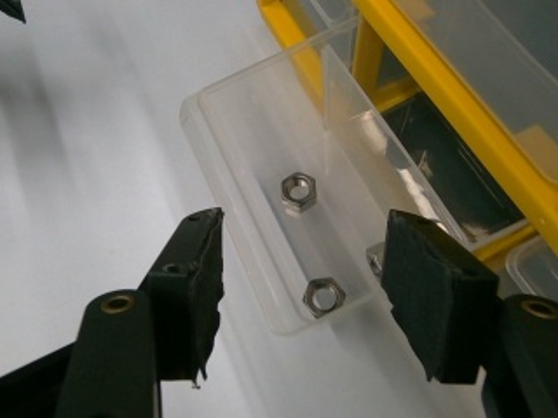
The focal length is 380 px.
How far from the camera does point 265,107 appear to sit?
21.0 cm

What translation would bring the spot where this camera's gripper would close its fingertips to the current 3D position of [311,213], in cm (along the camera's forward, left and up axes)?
(14.6, -1.7, 0.4)

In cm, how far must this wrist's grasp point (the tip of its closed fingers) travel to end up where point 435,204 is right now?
6.9

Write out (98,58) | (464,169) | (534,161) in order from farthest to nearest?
(98,58) > (464,169) > (534,161)

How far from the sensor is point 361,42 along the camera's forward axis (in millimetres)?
200

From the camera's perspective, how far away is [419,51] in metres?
0.154

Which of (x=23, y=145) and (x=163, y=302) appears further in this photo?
(x=23, y=145)

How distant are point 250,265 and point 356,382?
0.394ft

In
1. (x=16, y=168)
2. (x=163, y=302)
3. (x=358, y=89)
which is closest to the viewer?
(x=163, y=302)

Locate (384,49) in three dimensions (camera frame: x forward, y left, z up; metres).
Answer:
(0.213, -0.059, 0.089)

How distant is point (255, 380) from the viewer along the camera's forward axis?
22.4cm

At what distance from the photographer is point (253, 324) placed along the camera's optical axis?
9.29 inches

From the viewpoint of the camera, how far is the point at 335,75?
18.9 centimetres

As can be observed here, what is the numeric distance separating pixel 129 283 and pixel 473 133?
0.221 m

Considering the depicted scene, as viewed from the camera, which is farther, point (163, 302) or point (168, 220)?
point (168, 220)

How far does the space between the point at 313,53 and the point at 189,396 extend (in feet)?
0.676

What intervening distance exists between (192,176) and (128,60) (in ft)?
0.452

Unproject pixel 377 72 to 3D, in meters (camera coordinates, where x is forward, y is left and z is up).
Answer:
(0.230, -0.059, 0.083)

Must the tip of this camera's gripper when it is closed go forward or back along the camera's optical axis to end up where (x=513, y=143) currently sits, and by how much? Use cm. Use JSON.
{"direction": "forward", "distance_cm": 2.3}

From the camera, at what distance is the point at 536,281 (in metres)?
0.142

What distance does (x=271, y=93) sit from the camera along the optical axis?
20.1 centimetres

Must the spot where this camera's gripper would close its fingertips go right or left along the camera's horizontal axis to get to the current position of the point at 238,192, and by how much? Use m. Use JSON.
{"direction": "left", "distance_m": 0.022}

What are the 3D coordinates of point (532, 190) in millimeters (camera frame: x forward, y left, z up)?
(131, -86, 6)

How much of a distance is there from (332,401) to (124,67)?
30.8 centimetres

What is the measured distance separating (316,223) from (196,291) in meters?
0.187

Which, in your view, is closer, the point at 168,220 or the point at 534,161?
the point at 534,161

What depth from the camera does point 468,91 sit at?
14.4cm
